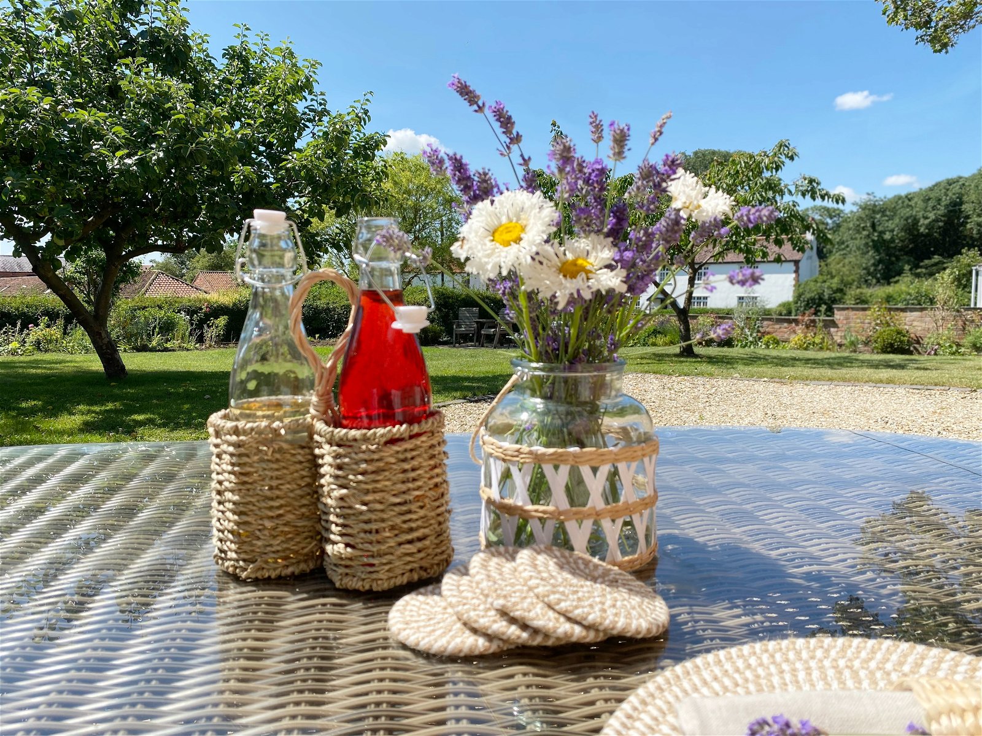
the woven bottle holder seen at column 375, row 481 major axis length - 22 centimetres.
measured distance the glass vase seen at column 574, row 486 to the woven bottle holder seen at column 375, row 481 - 14 centimetres.
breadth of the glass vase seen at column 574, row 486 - 12 centimetres.
